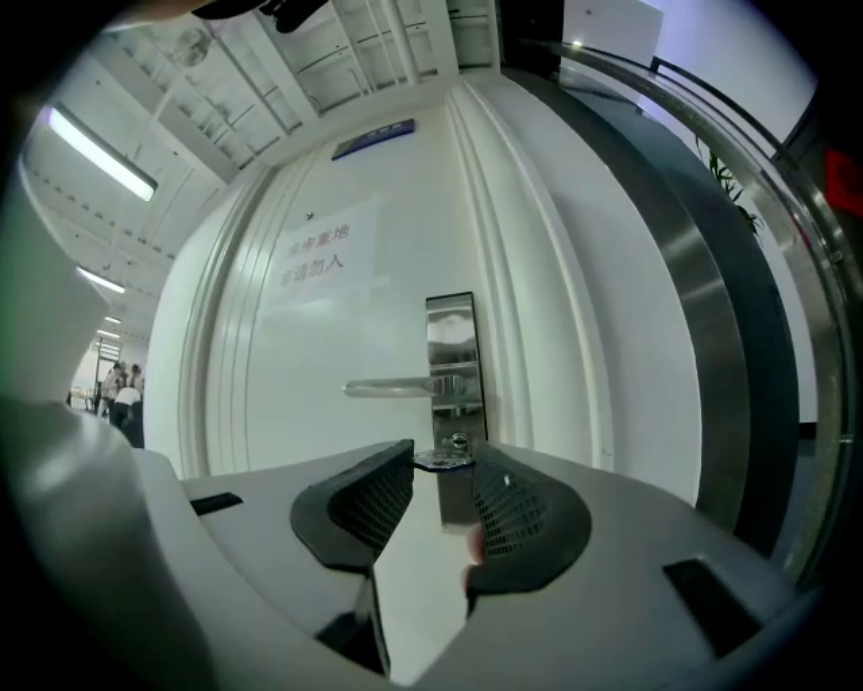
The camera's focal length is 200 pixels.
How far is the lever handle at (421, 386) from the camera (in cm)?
23.8
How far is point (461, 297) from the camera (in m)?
0.280
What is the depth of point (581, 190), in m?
0.249
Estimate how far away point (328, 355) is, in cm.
31.5
